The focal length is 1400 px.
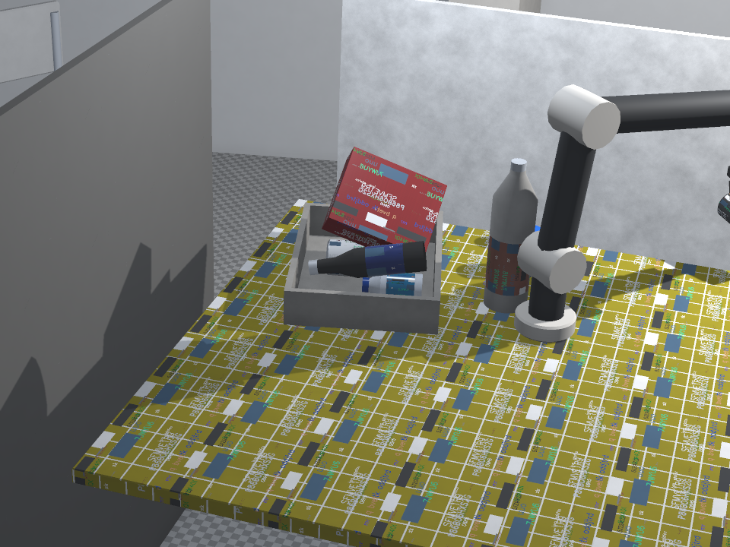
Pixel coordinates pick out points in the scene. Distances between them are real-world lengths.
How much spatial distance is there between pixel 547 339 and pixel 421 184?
0.427 metres

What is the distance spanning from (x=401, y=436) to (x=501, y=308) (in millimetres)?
489

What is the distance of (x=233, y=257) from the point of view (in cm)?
470.9

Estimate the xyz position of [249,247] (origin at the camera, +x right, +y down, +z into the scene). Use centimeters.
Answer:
(-39.5, -8.9, 478.2)

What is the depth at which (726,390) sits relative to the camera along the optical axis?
2577 mm

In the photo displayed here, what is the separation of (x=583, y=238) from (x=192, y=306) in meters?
0.963

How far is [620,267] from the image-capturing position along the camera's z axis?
2.994 meters

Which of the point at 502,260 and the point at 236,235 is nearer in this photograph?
the point at 502,260

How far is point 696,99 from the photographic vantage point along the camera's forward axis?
8.643 ft

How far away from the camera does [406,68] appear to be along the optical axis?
3369 millimetres

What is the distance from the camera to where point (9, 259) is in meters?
2.419

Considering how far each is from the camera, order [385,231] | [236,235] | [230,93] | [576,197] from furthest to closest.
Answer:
[230,93]
[236,235]
[385,231]
[576,197]

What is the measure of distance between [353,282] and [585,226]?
2.571 ft

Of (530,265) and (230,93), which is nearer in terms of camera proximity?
(530,265)

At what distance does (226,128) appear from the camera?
213.99 inches

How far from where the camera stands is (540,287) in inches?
105.55

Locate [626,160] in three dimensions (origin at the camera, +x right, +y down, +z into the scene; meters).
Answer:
(0.615, -0.266, 3.309)
